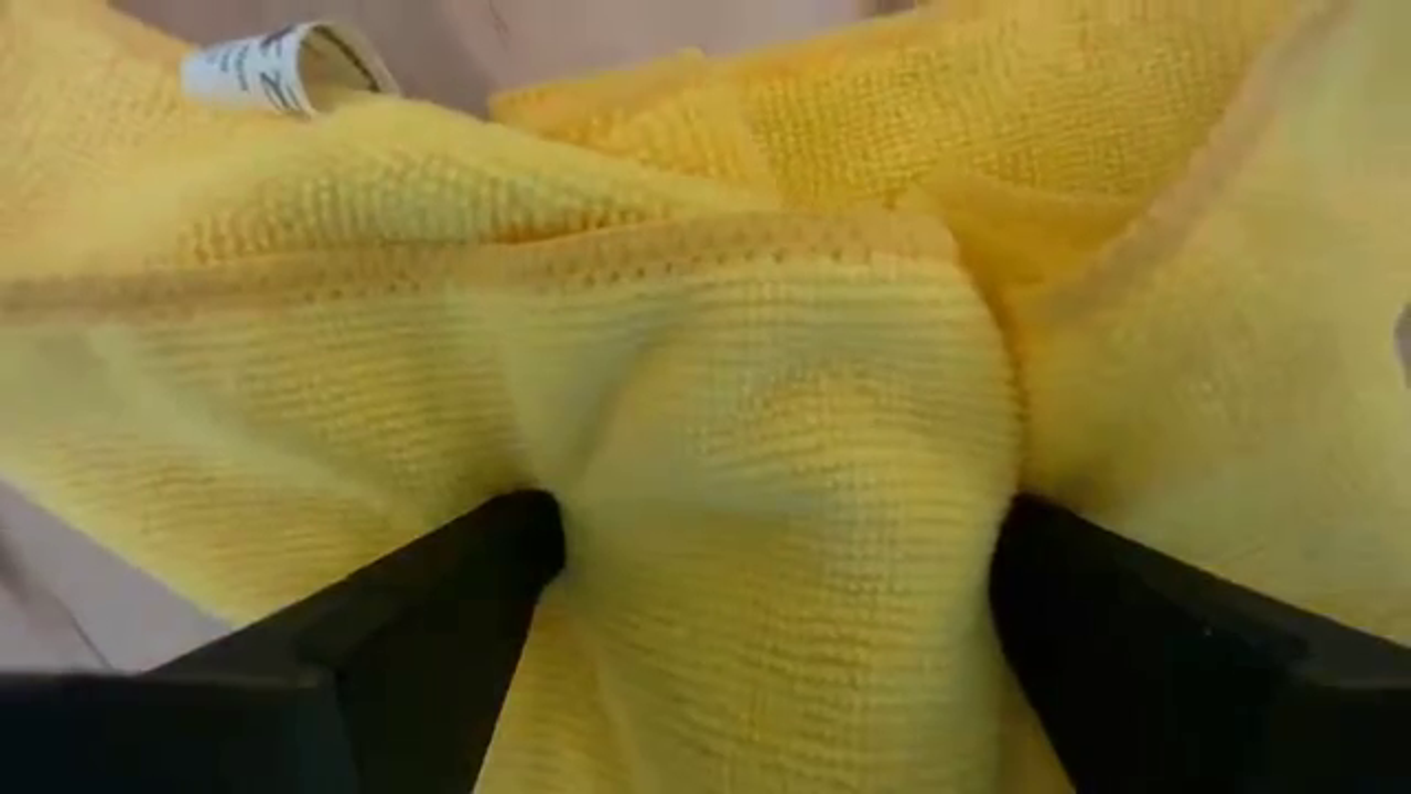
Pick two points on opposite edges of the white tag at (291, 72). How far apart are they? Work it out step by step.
Actual size ≈ 2.4 cm
Edges: (196, 97), (373, 52)
Size in the image = sqrt((373 - 196)^2 + (97 - 52)^2) = 183 px
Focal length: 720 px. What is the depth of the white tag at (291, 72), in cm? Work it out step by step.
Depth = focal length * actual size / size in the image = 720 * 2.4 / 183 = 9.4 cm
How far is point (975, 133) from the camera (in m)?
0.099
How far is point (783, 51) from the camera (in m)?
0.099
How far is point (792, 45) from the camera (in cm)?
9.9
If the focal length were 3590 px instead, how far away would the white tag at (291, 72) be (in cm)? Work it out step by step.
Depth = focal length * actual size / size in the image = 3590 * 2.4 / 183 = 47.1 cm
